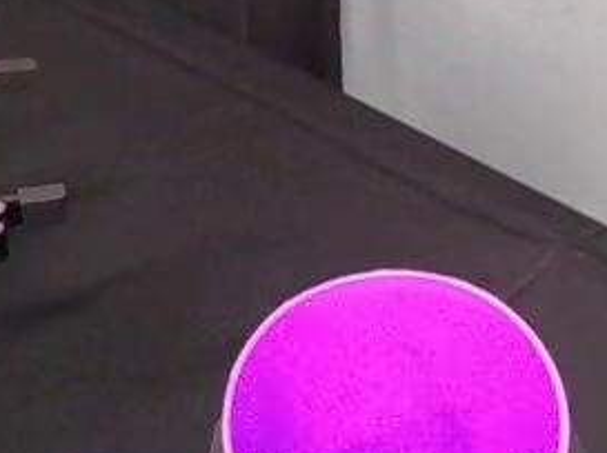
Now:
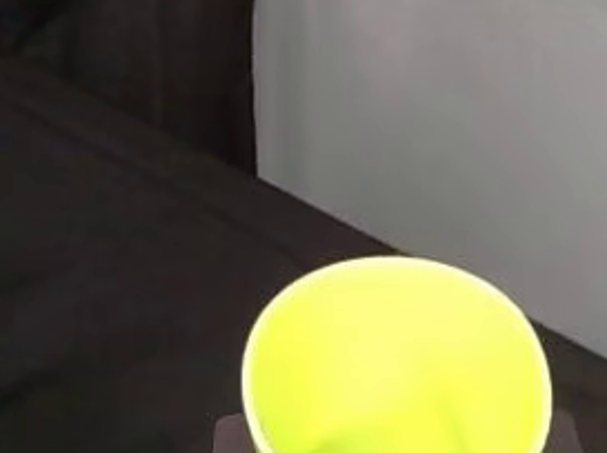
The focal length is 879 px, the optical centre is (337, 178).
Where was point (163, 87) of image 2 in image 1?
[248, 9]
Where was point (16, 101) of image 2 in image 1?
[101, 15]
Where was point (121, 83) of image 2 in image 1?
[206, 4]
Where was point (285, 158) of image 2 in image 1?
[371, 87]
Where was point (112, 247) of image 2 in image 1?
[193, 156]
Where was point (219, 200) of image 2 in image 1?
[303, 114]
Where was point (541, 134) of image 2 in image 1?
out of view
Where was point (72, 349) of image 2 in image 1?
[151, 253]
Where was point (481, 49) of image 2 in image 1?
out of view
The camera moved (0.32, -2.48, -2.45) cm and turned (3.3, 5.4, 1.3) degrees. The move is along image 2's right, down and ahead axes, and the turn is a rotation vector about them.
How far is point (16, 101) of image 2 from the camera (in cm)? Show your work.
Match in image 1: (101, 15)
Lens distortion: small
With the camera's turn undone = (101, 15) rotated by (-3.3, -5.4, -1.3) degrees = (9, 69)
Disparity in y = 69 - 101 = -32 px
Pixels from centre = 69 - 178 = -109 px
Depth = (focal length * move down - pixels from centre * move ahead) / disparity = (879 * (-2.48) - (-109) * (-2.45)) / (-32) = (-2179.92 - 267.05) / (-32) = -2446.97 / (-32) = 76.5 cm
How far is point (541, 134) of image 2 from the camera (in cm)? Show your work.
Match in image 1: out of view, so can't triangulate
Estimated depth: about 78.2 cm
